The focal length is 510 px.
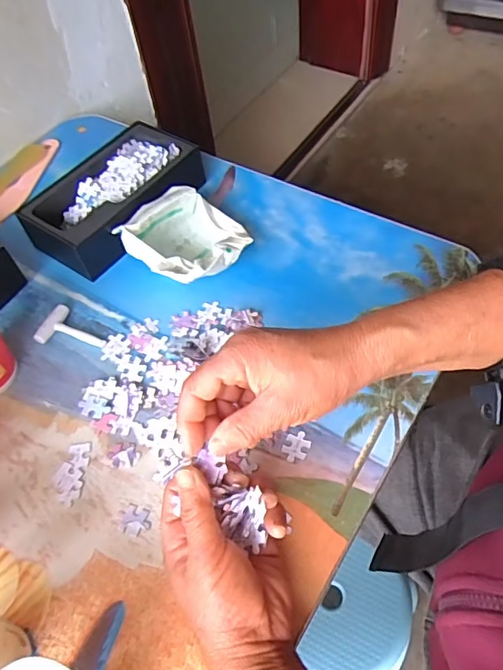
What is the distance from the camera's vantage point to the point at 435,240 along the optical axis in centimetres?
52.1

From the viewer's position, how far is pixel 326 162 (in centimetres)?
132.5

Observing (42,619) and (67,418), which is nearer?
(42,619)

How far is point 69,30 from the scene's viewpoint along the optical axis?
25.54 inches

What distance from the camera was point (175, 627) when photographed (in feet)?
1.136

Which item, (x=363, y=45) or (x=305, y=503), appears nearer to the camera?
(x=305, y=503)

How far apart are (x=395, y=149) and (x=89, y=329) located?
45.11 inches

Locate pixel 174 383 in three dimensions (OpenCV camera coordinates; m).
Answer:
(-0.066, 0.042, 0.442)

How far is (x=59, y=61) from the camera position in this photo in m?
0.657

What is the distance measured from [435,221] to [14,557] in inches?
43.40

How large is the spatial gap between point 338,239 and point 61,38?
430 mm

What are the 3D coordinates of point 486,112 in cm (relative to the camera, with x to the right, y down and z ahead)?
(65.4, -61.8, 142.2)

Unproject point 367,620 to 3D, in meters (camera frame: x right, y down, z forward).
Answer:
(0.141, 0.348, 0.619)

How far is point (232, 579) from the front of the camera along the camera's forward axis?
0.993 feet

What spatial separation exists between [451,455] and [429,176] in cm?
100.4

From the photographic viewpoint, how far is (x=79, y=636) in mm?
346

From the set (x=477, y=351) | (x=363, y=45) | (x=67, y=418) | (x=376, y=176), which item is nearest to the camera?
(x=477, y=351)

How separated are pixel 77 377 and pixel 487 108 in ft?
4.707

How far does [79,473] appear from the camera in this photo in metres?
0.412

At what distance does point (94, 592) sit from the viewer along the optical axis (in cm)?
36.2

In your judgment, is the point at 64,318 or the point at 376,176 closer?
the point at 64,318

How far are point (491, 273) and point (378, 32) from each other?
4.471ft

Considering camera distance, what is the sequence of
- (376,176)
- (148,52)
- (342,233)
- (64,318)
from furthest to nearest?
1. (376,176)
2. (148,52)
3. (342,233)
4. (64,318)
